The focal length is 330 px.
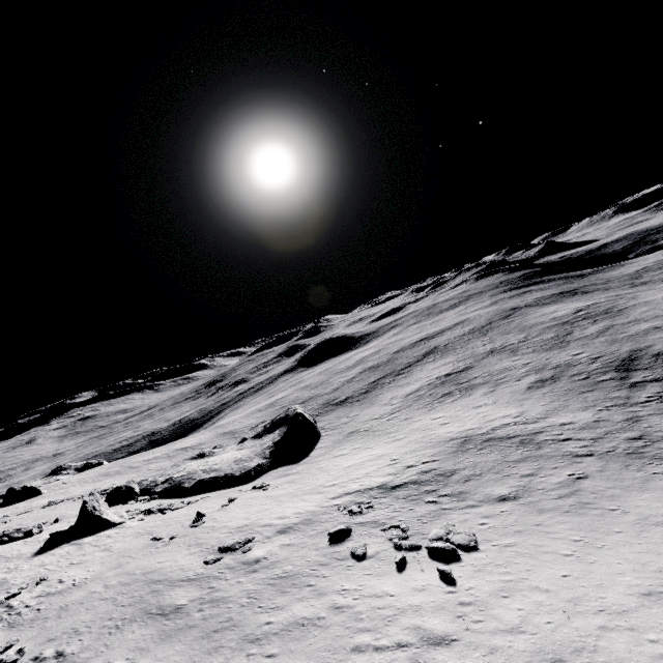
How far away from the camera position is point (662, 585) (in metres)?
10.6

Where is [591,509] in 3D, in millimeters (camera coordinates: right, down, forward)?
(12219, 8366, 15609)

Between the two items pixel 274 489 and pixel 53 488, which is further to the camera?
pixel 53 488

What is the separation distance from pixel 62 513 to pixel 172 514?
20.5 metres

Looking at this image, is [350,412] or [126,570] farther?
[350,412]

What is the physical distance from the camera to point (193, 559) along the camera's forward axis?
18.4 m

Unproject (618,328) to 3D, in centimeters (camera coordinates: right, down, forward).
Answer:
(3734, -34, 4306)

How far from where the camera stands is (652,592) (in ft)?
34.1

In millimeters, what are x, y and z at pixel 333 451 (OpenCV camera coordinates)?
(190, 14595, 40438)

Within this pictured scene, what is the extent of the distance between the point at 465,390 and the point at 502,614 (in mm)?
35800

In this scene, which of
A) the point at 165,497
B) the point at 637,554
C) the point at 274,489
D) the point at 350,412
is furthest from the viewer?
the point at 350,412

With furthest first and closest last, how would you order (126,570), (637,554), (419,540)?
(126,570), (419,540), (637,554)

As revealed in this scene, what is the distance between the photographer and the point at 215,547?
19.4 m

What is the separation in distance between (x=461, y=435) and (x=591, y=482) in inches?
457

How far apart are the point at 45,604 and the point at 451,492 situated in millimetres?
22282

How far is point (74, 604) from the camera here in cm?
1608

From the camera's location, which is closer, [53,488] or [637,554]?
[637,554]

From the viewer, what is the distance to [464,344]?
68.5 m

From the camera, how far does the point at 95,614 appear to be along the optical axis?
14.9 meters

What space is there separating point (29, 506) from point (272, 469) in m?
39.1

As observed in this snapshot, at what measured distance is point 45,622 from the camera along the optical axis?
15062mm

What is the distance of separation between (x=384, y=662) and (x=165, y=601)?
35.5 feet

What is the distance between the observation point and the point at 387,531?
1744 cm
